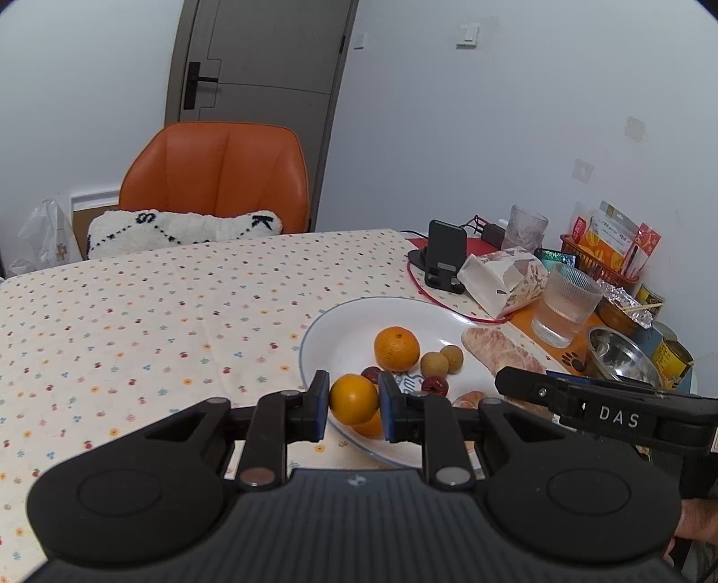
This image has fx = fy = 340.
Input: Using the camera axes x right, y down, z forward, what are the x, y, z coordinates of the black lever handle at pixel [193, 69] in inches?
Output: (-29.6, -41.8, 44.5)
